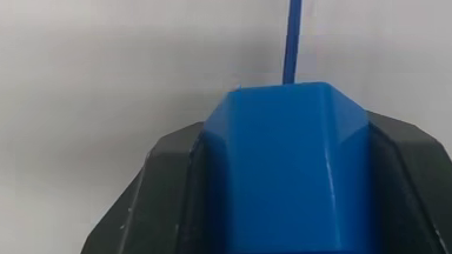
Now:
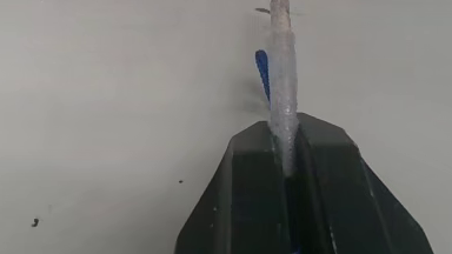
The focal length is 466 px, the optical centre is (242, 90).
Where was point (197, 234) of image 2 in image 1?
on the gripper
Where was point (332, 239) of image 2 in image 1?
on the gripper
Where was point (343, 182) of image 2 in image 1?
on the gripper
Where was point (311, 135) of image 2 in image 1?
on the gripper
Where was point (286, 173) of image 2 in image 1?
on the gripper
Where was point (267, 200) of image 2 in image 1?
on the gripper
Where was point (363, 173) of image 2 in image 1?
on the gripper
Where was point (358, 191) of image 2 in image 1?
on the gripper
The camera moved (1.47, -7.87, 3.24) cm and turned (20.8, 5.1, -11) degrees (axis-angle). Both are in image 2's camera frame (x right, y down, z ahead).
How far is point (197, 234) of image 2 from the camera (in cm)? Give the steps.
In image 1: it moves with the camera, so can't triangulate
Depth ~ 6.6 cm
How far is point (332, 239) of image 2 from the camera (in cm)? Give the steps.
In image 1: it moves with the camera, so can't triangulate
Depth ~ 6.2 cm
